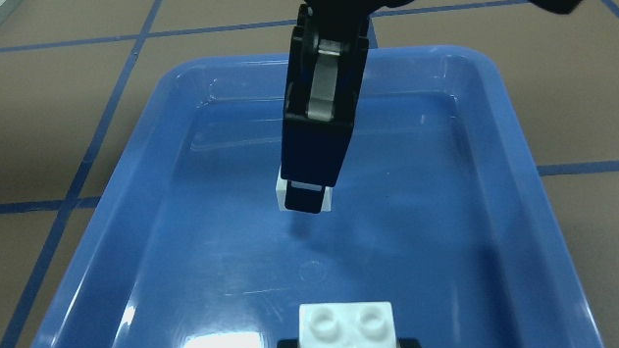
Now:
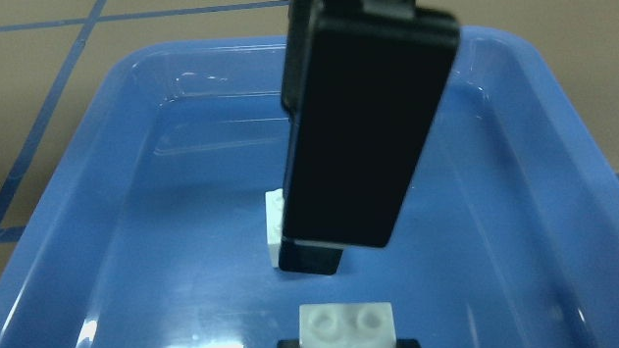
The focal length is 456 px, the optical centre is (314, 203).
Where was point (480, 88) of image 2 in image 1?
[451, 95]
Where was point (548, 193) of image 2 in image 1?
[489, 179]
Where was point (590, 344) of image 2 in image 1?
[502, 287]
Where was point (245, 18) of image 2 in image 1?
[267, 34]
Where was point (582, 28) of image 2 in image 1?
[550, 43]
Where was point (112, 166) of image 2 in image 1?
[161, 154]
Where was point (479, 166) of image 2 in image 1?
[441, 158]
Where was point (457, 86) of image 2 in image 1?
[434, 94]
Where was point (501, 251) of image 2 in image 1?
[448, 221]
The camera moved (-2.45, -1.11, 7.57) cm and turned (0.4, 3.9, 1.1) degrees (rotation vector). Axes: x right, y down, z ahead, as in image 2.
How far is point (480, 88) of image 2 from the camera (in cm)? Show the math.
Same point in image 1: (451, 95)
Lens distortion: small
Corrected for the turn = (451, 95) rotated by (-0.4, -3.9, -1.1) degrees = (416, 98)
Disparity in x = 416 - 480 = -64 px
Pixels from centre = 416 - 314 = 102 px
Depth = (focal length * move right - pixels from centre * move ahead) / disparity = (456 * (-2.45) - 102 * 7.57) / (-64) = (-1117.2 - 772.14) / (-64) = -1889.34 / (-64) = 29.5 cm
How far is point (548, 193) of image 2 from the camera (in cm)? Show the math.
Same point in image 1: (489, 179)
Lens distortion: small
Corrected for the turn = (489, 179) rotated by (-0.4, -3.9, -1.1) degrees = (454, 180)
Disparity in x = 454 - 548 = -94 px
Pixels from centre = 454 - 314 = 140 px
Depth = (focal length * move right - pixels from centre * move ahead) / disparity = (456 * (-2.45) - 140 * 7.57) / (-94) = (-1117.2 - 1059.8) / (-94) = -2177 / (-94) = 23.2 cm
